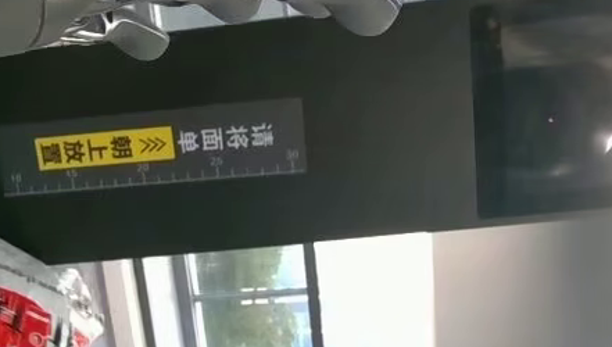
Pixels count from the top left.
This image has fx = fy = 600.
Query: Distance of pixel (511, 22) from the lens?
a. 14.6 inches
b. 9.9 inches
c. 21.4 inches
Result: a.
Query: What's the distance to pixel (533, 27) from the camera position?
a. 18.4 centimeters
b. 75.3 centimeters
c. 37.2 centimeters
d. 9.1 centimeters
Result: c.
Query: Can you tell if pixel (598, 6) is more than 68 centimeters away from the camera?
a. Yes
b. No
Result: b.
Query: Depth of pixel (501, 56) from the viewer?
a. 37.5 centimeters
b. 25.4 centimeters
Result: a.
